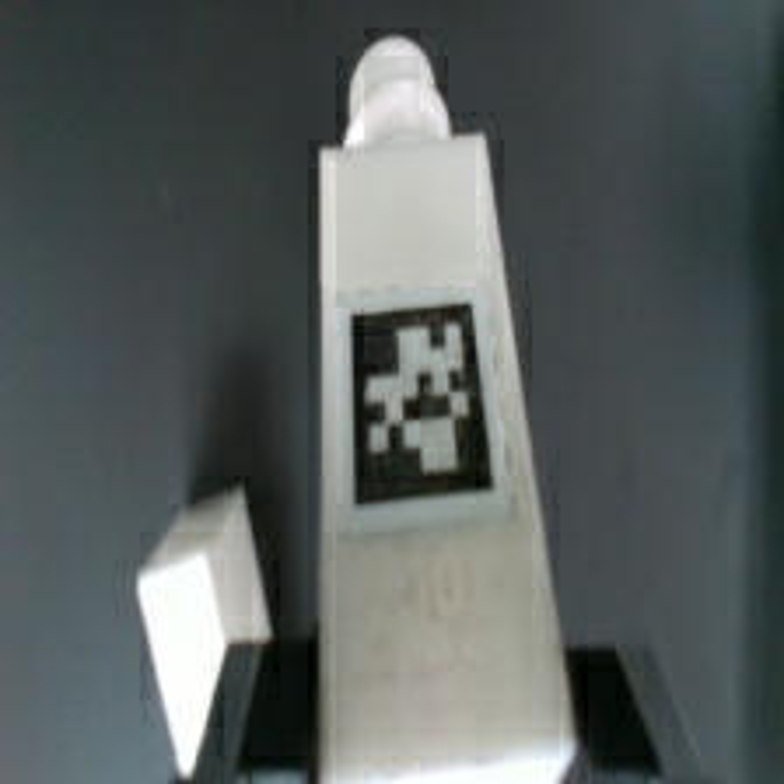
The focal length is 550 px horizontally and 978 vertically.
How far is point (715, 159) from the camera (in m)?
0.158
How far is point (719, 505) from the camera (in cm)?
17.1
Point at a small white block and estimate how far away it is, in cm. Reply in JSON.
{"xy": [201, 593], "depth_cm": 15.0}
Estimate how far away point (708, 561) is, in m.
0.173
